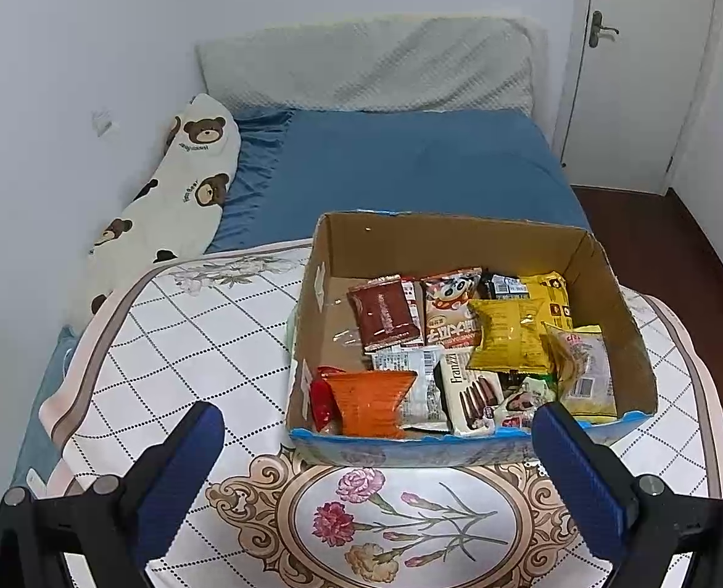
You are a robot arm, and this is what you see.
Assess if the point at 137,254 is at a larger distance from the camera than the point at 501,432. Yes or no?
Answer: yes
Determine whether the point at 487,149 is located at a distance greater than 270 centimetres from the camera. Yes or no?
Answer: no
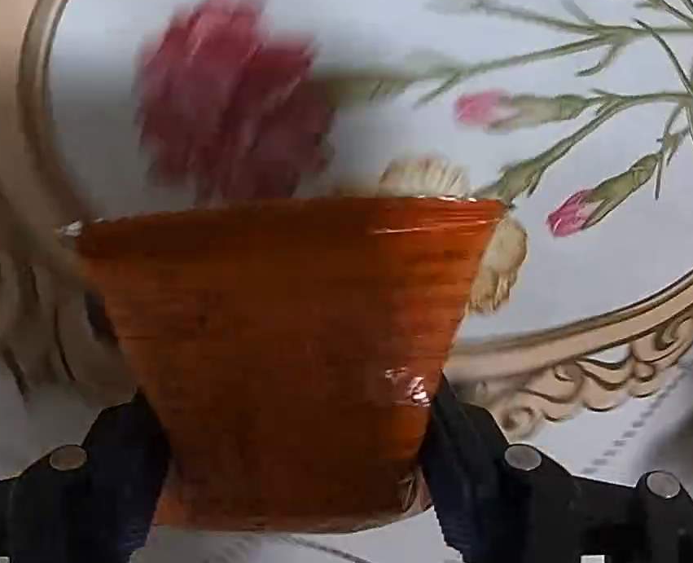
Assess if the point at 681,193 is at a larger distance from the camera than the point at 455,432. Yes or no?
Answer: yes
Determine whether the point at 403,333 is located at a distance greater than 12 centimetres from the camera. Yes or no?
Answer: no
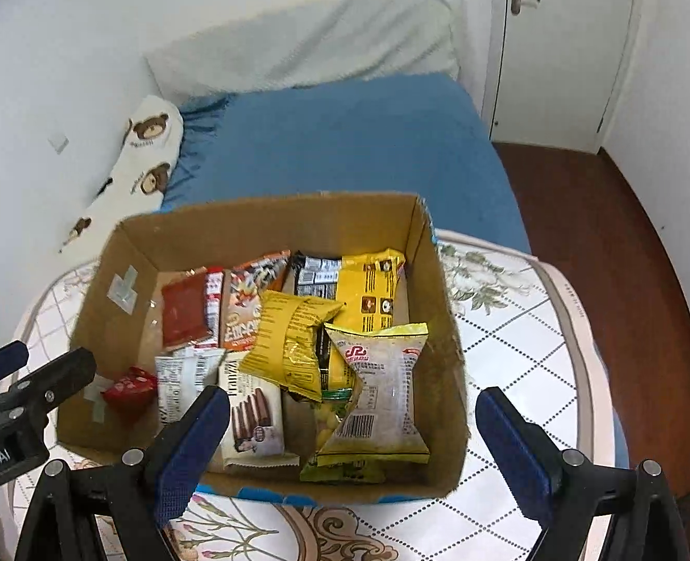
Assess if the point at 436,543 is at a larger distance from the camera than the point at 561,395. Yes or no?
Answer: no
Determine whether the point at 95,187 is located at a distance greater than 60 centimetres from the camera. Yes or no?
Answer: yes
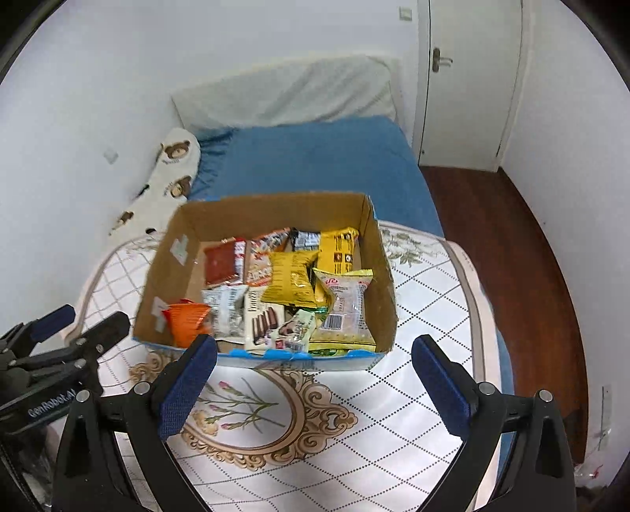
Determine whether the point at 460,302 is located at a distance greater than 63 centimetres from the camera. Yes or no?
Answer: no
